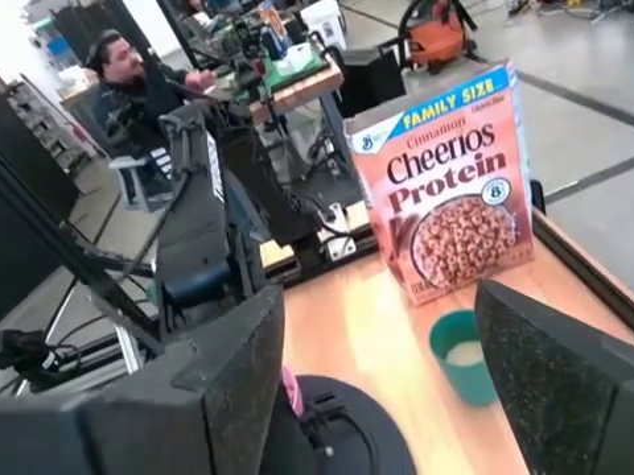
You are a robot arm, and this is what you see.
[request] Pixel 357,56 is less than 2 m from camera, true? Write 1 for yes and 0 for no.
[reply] 0
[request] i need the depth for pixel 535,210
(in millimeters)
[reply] approximately 716 mm
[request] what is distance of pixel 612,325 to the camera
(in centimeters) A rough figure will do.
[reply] approximately 51 cm
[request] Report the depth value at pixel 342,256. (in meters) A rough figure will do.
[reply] approximately 0.83 m
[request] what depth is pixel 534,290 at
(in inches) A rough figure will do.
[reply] approximately 24 in
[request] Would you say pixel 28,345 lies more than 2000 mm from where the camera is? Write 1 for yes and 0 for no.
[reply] 0
